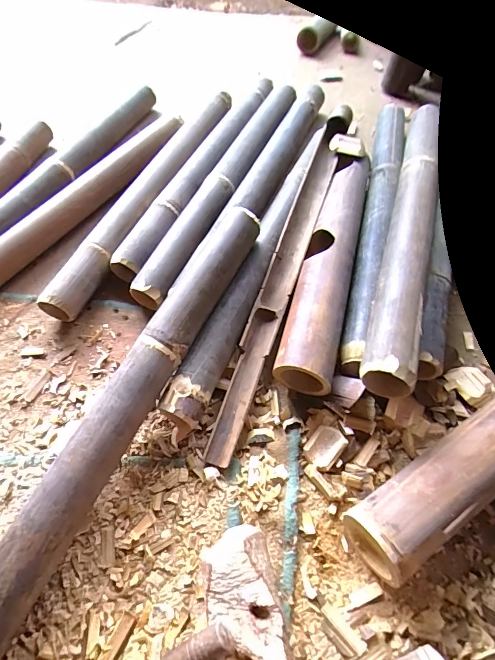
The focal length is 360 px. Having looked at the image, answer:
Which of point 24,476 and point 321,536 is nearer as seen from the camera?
point 321,536

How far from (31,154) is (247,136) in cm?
45.0

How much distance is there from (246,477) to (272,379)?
141 millimetres

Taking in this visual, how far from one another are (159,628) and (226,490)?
0.487 feet

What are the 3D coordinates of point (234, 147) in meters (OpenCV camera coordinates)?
(-0.026, -0.368, 0.731)

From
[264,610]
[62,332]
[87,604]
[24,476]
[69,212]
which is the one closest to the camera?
[264,610]

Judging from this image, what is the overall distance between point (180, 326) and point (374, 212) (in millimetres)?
393

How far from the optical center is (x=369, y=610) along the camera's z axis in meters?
0.383

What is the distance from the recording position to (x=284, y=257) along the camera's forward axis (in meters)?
0.590

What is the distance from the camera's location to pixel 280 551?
1.350 ft

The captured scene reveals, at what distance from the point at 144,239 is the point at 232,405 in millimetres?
318

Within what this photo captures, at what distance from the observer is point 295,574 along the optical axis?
0.403 m

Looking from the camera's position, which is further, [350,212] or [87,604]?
[350,212]

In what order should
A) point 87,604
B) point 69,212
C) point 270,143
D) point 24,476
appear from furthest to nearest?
1. point 270,143
2. point 69,212
3. point 24,476
4. point 87,604

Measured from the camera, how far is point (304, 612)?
1.267 feet

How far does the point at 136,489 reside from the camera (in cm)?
45.1

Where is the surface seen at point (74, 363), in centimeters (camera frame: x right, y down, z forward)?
(-26.3, 5.1, 55.1)

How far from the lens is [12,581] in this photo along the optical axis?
1.154 ft

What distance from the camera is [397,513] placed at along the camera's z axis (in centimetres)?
36.4

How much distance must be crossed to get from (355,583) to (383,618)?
0.038m

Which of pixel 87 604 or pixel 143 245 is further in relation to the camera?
pixel 143 245

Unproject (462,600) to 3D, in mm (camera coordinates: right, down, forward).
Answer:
(224, 282, 378)

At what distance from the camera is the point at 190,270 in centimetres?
54.6
